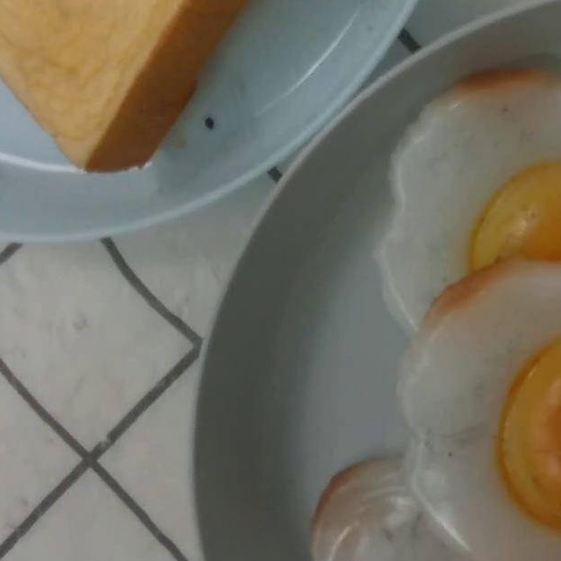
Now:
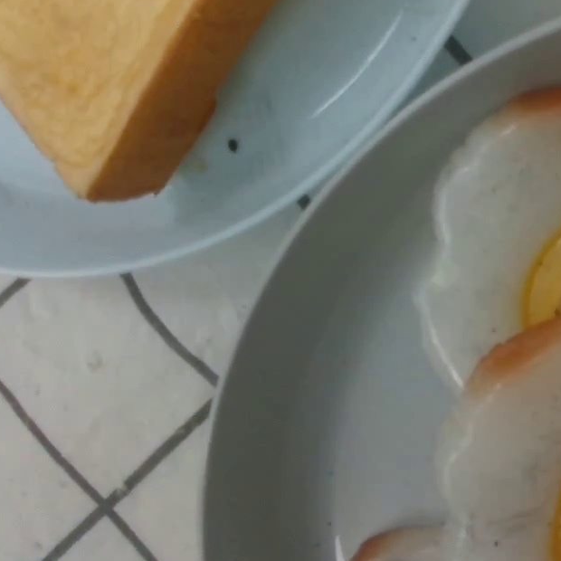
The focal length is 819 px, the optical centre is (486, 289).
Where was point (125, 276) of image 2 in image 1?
[107, 243]
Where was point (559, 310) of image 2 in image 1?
[498, 257]
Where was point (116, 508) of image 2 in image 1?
[99, 460]
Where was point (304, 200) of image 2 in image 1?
[274, 171]
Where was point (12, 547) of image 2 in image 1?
[0, 505]
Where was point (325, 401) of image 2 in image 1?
[295, 348]
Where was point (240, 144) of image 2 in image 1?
[216, 122]
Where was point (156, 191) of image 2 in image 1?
[141, 164]
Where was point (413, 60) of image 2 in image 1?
[372, 47]
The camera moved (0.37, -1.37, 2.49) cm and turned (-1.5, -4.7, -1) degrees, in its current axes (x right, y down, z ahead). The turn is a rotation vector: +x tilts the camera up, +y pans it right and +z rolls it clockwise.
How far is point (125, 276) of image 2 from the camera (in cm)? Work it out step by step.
Same point in image 1: (107, 243)
Lens distortion: small
Without the rotation = (107, 243) rotated by (1.5, 4.7, 1) degrees = (186, 218)
Shift in x = 186 - 125 = 61 px
Pixels from centre = 186 - 486 = -300 px
Depth = (focal length * move right - pixels from centre * move ahead) / shift = (819 * 0.37 - (-300) * 2.49) / 61 = (303.03 - (-747)) / 61 = 1050.03 / 61 = 17.2 cm
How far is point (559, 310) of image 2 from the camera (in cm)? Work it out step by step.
Same point in image 1: (498, 257)
Lens distortion: small
Without the rotation = (498, 257) rotated by (1.5, 4.7, 1) degrees = (566, 236)
Shift in y = 236 - 310 = -74 px
Pixels from centre = 236 - 289 = -53 px
Depth = (focal length * move down - pixels from centre * move ahead) / shift = (819 * (-1.37) - (-53) * 2.49) / (-74) = (-1122.03 - (-131.97)) / (-74) = -990.06 / (-74) = 13.4 cm
